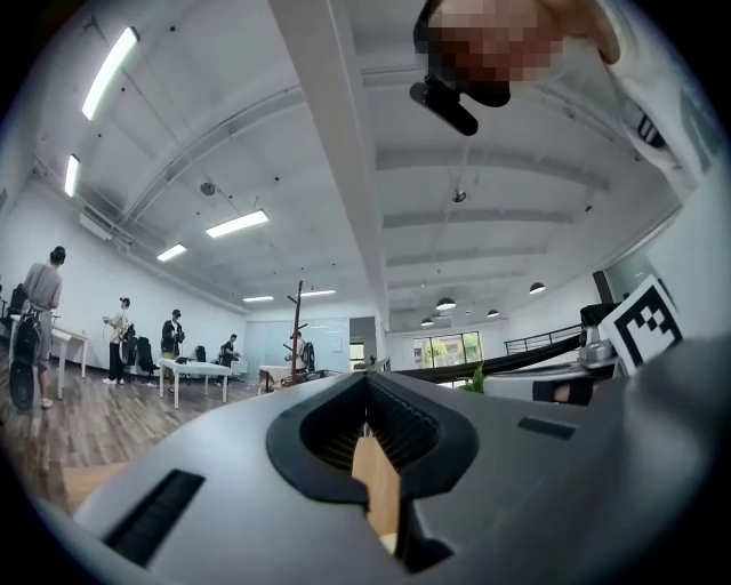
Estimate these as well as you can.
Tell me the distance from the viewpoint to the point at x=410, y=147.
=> 2.06 m.
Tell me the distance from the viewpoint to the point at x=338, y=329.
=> 5.66 m.
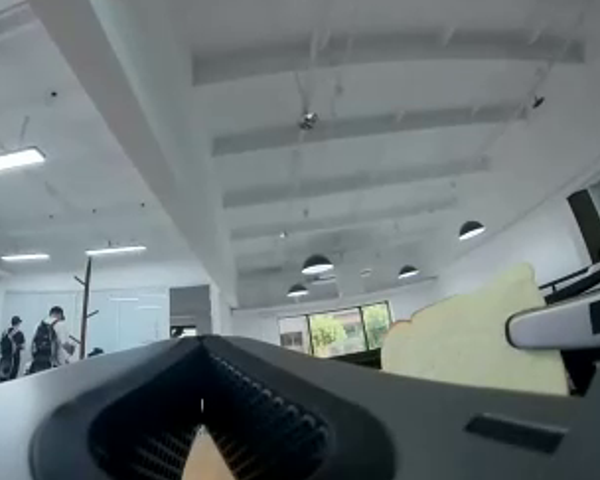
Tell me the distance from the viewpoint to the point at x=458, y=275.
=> 7.81 m.
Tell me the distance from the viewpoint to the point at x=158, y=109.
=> 1.48 m.
